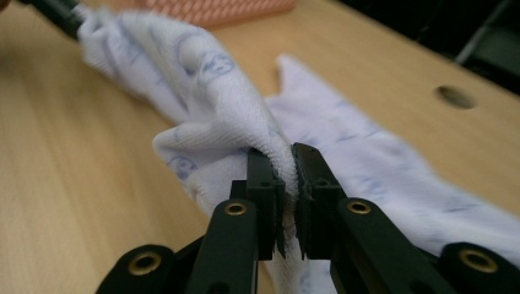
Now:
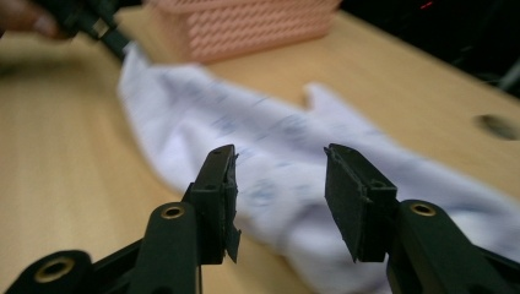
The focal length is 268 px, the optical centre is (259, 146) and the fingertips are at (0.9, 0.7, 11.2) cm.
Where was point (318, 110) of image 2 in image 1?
[288, 83]
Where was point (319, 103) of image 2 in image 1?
[290, 75]
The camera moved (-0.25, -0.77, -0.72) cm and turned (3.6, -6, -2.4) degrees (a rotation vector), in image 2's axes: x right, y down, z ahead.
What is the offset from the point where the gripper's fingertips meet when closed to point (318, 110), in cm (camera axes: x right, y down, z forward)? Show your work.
Match in image 1: (288, 83)
Lens distortion: small
Without the rotation = (288, 83) rotated by (-3.6, 6, 2.4) degrees = (319, 101)
Shift in y = 101 - 110 = -9 px, too small to triangulate
Depth: about 31.6 cm
Right of the camera = (x - centre x) * depth / focal length = (318 - 259) * 31.6 / 268 = 7.0 cm
Down from the camera = (y - centre y) * depth / focal length = (110 - 146) * 31.6 / 268 = -4.2 cm
Offset = (right, down, depth) - fingertips = (7.0, -4.2, 31.6) - (0.9, 0.7, 11.2) = (6.1, -4.9, 20.4) cm
Between the fingers? no
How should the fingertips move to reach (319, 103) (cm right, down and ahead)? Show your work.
Match in image 1: (290, 75)
Lens distortion: small
Without the rotation = (290, 75) rotated by (-3.6, 6, 2.4) degrees = (321, 94)
Shift in y = 94 - 103 = -9 px, too small to triangulate
Depth: about 32.4 cm
Right of the camera = (x - centre x) * depth / focal length = (319 - 259) * 32.4 / 268 = 7.3 cm
Down from the camera = (y - centre y) * depth / focal length = (103 - 146) * 32.4 / 268 = -5.2 cm
Offset = (right, down, depth) - fingertips = (7.3, -5.2, 32.4) - (0.9, 0.7, 11.2) = (6.4, -5.9, 21.2) cm
Between the fingers? no
